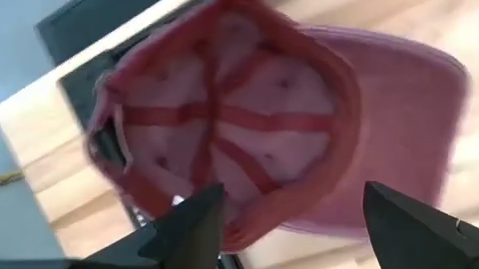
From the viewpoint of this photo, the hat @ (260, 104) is 28.6cm away.
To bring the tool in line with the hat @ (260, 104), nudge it left.
